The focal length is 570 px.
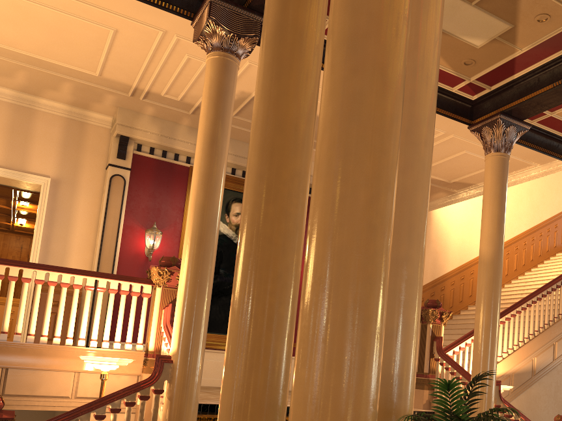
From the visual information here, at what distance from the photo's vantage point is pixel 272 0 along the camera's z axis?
3.32 metres

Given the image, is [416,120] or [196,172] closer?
[416,120]

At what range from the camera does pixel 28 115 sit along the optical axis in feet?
35.1

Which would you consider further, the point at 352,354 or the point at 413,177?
the point at 413,177

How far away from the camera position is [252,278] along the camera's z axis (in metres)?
2.88

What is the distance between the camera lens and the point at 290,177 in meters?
3.02

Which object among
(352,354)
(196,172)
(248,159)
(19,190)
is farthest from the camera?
(19,190)

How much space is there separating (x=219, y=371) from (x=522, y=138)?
685 cm

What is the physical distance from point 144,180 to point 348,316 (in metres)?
9.43

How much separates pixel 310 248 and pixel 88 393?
5.31 meters

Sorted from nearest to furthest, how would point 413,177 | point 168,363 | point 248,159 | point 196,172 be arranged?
point 248,159 → point 413,177 → point 168,363 → point 196,172

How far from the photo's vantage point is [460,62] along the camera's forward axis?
25.2 ft

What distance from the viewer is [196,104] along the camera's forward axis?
33.4 feet

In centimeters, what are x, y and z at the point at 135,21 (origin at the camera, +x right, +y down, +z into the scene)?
(-186, -238, 803)

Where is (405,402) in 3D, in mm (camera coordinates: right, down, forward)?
(716, 1084, 3051)

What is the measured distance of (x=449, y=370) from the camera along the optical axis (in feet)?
27.0

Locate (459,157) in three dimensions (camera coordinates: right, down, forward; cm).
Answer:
(346, -104, 1103)

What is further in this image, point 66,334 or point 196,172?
point 66,334

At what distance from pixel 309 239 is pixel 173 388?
4012 mm

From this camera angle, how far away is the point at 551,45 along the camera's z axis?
23.1ft

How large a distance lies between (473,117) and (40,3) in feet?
19.8

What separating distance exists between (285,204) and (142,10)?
5674 mm

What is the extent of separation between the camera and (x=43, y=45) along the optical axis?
29.5 ft
